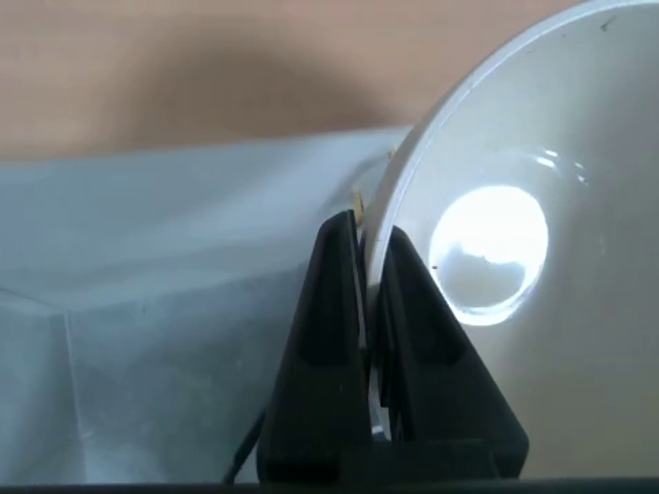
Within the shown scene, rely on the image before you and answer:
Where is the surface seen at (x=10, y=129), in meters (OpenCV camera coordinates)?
(-0.129, -0.048, 0.181)

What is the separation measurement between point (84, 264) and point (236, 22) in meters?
0.32

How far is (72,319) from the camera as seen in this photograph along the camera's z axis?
0.84 m

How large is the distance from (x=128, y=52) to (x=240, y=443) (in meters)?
0.86

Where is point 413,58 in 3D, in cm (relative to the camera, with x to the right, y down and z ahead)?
(4.5, -10.1, 24.1)

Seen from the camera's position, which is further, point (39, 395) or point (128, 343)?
point (128, 343)

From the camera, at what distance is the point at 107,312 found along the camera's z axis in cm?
85.8

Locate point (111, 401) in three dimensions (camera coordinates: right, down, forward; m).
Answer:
(-0.412, 0.293, 0.841)

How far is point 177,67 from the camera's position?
0.671 ft

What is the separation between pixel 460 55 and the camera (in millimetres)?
250

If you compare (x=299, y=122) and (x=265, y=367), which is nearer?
(x=299, y=122)

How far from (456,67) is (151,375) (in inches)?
32.52

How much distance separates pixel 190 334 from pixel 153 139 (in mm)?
767

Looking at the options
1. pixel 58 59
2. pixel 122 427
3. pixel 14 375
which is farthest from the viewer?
pixel 122 427

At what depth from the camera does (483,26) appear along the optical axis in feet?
0.84

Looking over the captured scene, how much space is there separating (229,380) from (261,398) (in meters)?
0.08

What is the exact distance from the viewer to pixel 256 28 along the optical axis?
21.8 centimetres

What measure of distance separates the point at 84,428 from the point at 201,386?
0.22 meters

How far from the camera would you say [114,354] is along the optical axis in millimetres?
854

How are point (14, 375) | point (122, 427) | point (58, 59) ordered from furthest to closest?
1. point (122, 427)
2. point (14, 375)
3. point (58, 59)

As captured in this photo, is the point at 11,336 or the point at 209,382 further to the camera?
the point at 209,382

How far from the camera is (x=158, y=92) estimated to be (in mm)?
200

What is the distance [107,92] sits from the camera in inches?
7.64
